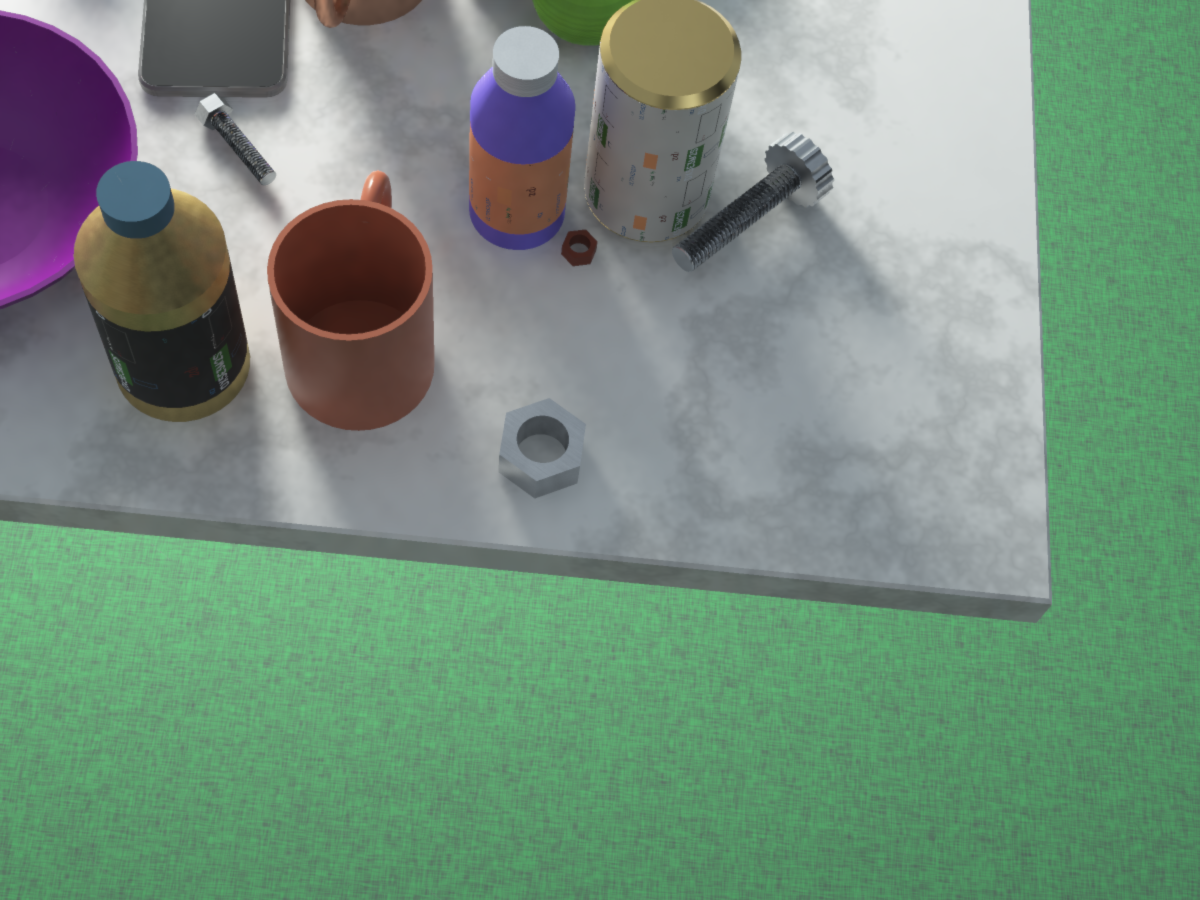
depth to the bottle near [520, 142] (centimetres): 83.4
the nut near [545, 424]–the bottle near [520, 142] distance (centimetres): 13.4
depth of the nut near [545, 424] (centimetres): 86.3
